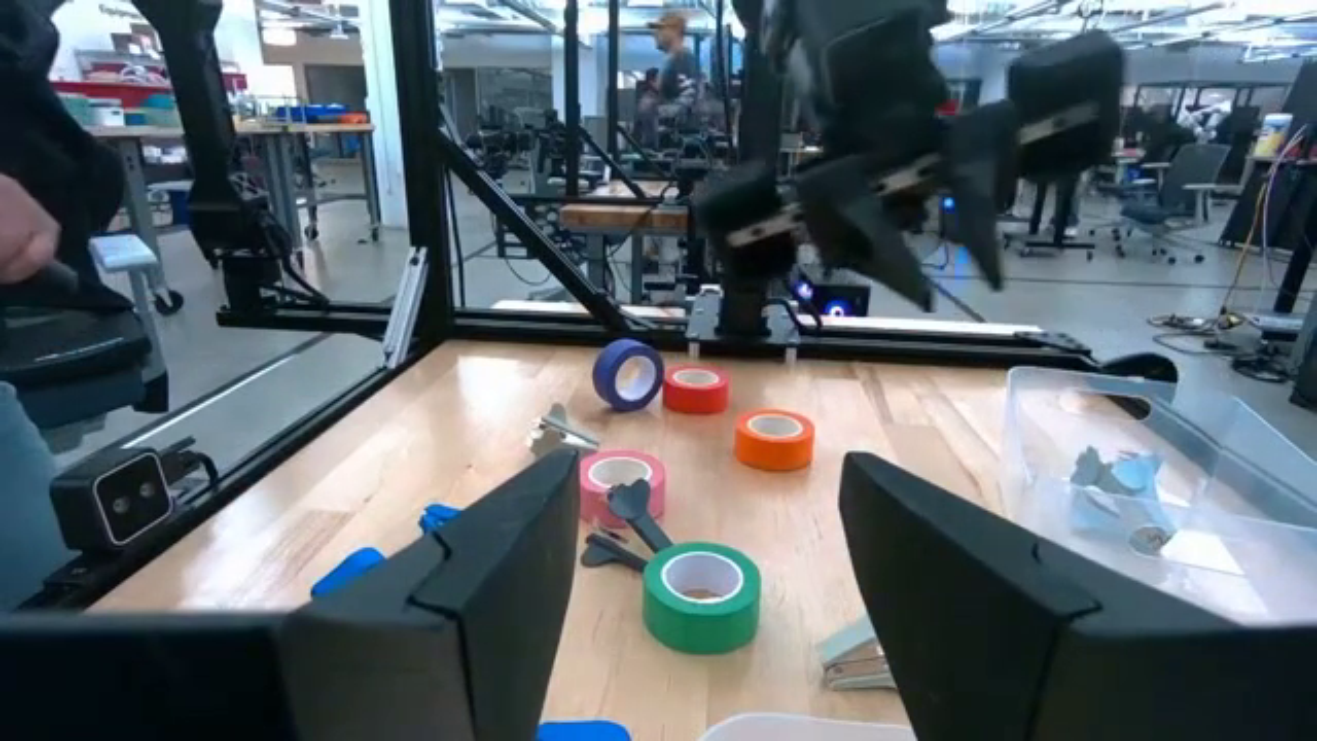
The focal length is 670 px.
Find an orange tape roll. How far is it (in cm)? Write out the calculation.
Pixel: (774, 433)
Endpoints: (735, 440), (813, 440)
Size in pixels = 813 - 735 = 78 px
Actual size: about 5.9 cm
Depth = focal length * actual size / size in pixels = 670 * 5.9 / 78 = 50.7 cm
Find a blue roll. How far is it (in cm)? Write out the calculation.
Pixel: (628, 398)
Endpoints: (599, 355), (655, 393)
Size in pixels = sqrt((655 - 599)^2 + (393 - 355)^2) = 68 px
Actual size: about 6.0 cm
Depth = focal length * actual size / size in pixels = 670 * 6.0 / 68 = 59.1 cm
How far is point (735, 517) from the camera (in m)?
0.444
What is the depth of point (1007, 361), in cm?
73.0
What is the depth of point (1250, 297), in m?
3.688
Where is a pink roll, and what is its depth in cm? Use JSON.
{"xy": [614, 466], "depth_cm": 46.1}
